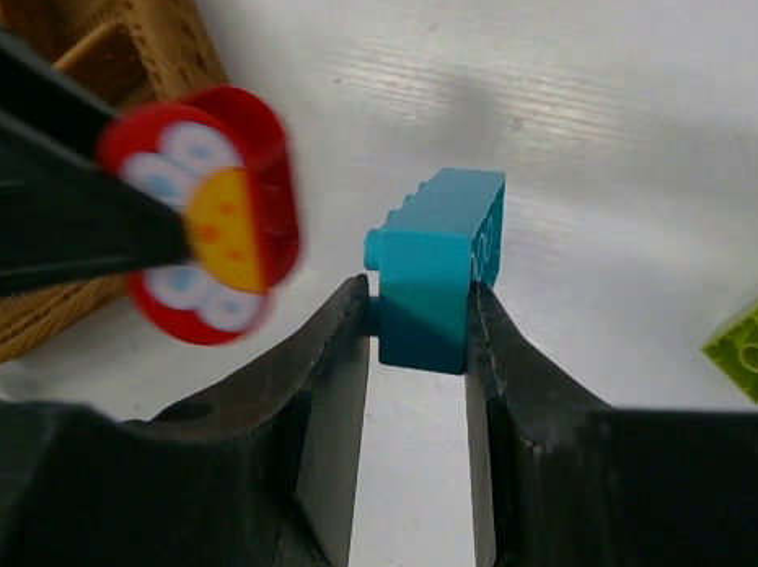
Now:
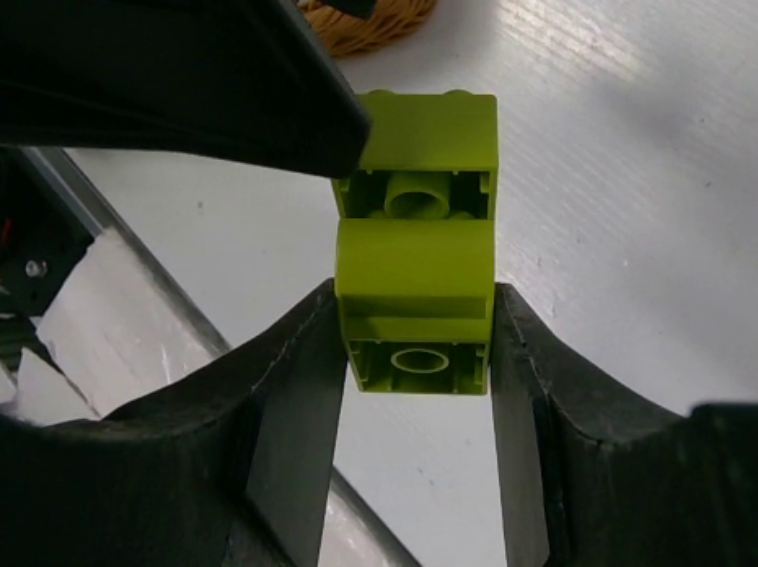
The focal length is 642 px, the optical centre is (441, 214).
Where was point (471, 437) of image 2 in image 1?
[418, 515]
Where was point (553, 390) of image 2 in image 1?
on the gripper
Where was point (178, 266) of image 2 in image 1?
hidden
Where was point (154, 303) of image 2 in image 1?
hidden
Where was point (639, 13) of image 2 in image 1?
[410, 133]
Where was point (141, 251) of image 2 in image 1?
hidden
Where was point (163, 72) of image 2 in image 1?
moved
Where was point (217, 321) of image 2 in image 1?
hidden
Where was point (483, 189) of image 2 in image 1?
moved
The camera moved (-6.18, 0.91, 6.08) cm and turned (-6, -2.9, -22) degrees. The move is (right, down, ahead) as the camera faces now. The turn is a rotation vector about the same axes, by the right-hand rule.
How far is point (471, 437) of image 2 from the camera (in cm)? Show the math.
In image 1: (418, 515)
Lens distortion: small
Corrected for the turn = (418, 515) rotated by (6, 2.9, 22) degrees = (356, 414)
Parallax in x = 356 − 471 = -115 px
Pixels from centre = 356 − 441 = -85 px
Depth = (focal length × move right − pixels from centre × move ahead) ÷ parallax = (642 × (-6.18) − (-85) × 6.08) ÷ (-115) = (-3967.56 − (-516.8)) ÷ (-115) = -3450.76 ÷ (-115) = 30.0 cm
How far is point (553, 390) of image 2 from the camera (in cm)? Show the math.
In image 1: it moves with the camera, so can't triangulate
Depth ≈ 8.3 cm
